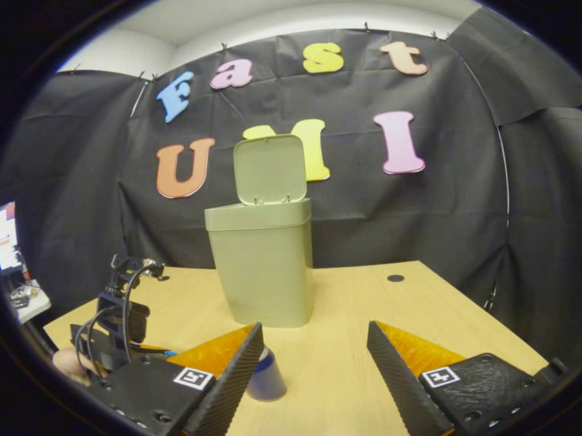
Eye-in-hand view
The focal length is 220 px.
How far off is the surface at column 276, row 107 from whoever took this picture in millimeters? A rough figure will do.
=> 841 millimeters
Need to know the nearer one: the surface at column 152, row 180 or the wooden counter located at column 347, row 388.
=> the wooden counter located at column 347, row 388
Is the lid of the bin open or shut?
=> The lid of the bin is open.
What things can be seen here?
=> Bin, blue cylinder, table, gripper, colourful letters, black curtain
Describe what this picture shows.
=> A robot gripper with orange and black fingers is over a light wooden table near a green bin, with colourful letters hung on a black backdrop.
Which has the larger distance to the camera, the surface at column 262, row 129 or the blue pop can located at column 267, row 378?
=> the surface at column 262, row 129
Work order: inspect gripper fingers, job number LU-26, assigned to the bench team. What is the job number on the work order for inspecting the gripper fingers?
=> The job number is LU-26.
